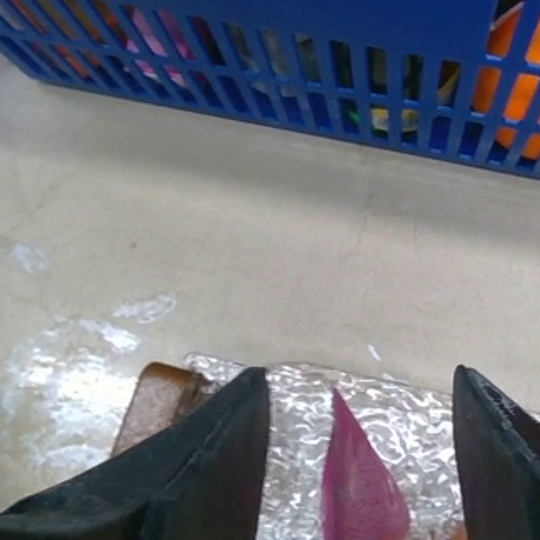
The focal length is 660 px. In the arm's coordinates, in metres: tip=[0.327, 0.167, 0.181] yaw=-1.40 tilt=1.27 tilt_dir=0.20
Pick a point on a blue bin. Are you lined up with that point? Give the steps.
Blue bin: at (320, 14)
Going straight down, the gripper lands at: (389, 478)
Error right in the picture ≈ -0.019 m
Error up in the picture ≈ 0.158 m
Picture right, in the arm's axes = (cos(yaw), sin(yaw)) = (cos(-1.40), sin(-1.40)) = (0.170, -0.985)
Picture up, in the arm's axes = (-sin(yaw), cos(yaw)) = (0.985, 0.170)
Move = error right · picture right + error up · picture up = -0.019 · (0.170, -0.985) + 0.158 · (0.985, 0.170) = (0.152, 0.046) m
Goal = tip + move = (0.327, 0.167) + (0.152, 0.046) = (0.479, 0.213) m
Length of the move = √(0.152² + 0.046²) = 0.159 m
Lined up (within 0.02 m)? 0.159 ≥ 0.02, so no
